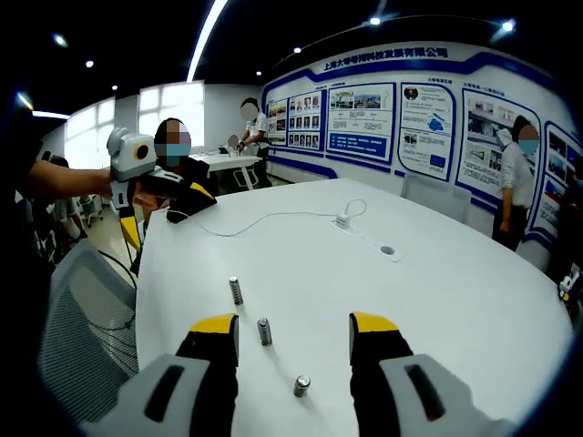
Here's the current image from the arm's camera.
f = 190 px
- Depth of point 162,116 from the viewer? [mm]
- Maybe 3099 mm.
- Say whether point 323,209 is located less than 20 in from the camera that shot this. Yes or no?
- no
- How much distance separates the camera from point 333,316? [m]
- 0.290 m or so.
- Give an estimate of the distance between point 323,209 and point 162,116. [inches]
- approx 182.9 in
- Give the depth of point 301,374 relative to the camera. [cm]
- Roughly 19.7 cm from the viewpoint.
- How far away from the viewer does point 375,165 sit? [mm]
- 2228 mm, roughly.
